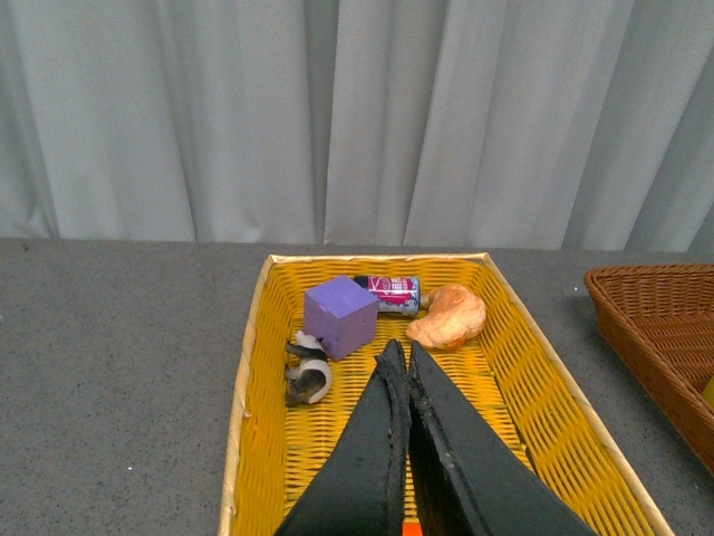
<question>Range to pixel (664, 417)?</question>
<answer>Around 445 mm.</answer>
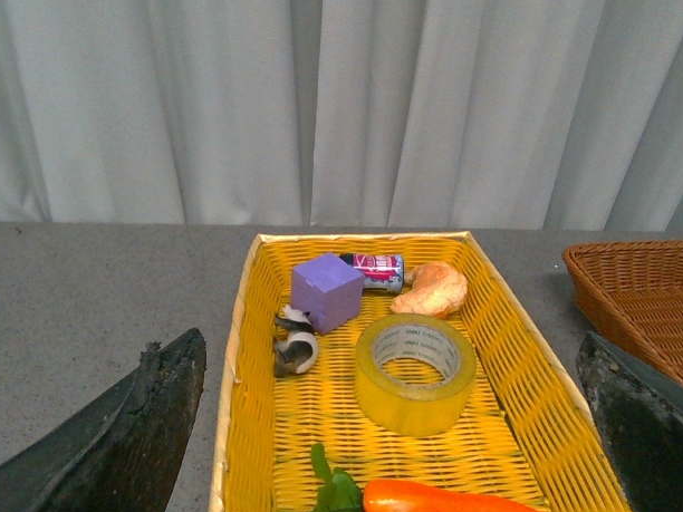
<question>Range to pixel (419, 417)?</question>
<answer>Around 372 mm.</answer>
